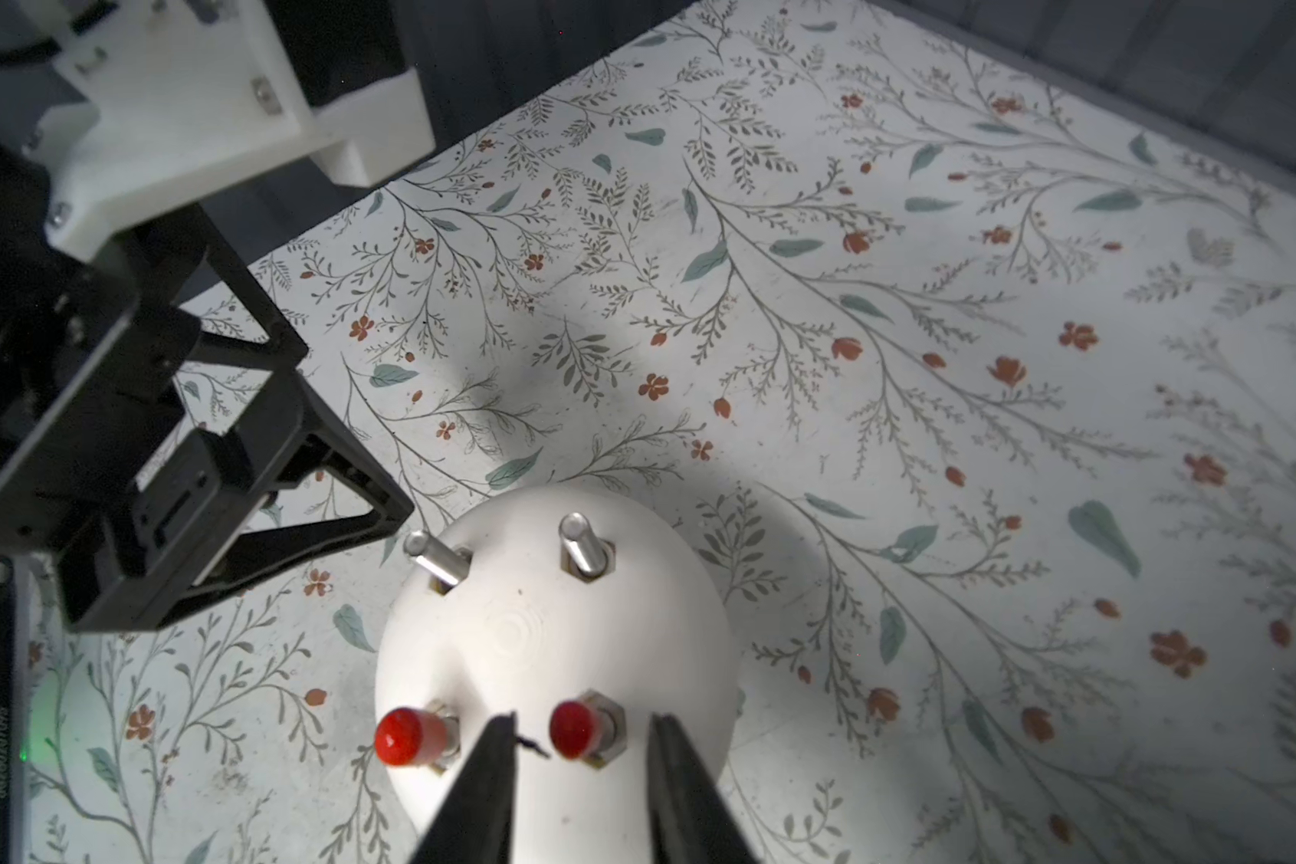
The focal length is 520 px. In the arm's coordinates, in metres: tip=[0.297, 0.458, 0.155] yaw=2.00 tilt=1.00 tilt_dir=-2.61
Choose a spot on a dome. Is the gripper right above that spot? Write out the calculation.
Dome: pixel (558, 636)
Going straight down, the gripper lands at: (642, 762)
Gap right in the picture ≈ -0.012 m
Gap up in the picture ≈ 0.024 m
Picture right, in the arm's axes = (cos(yaw), sin(yaw)) = (cos(2.00), sin(2.00)) = (-0.416, 0.909)
Picture up, in the arm's axes = (-sin(yaw), cos(yaw)) = (-0.909, -0.416)
Move = gap right * picture right + gap up * picture up = -0.012 * (-0.416, 0.909) + 0.024 * (-0.909, -0.416) = (-0.017, -0.021) m
Goal = tip + move = (0.297, 0.458) + (-0.017, -0.021) = (0.280, 0.437) m
Length of the move = sqrt((-0.017)^2 + (-0.021)^2) = 0.027 m
Lined up (within 0.02 m)? 0.027 >= 0.02, so no
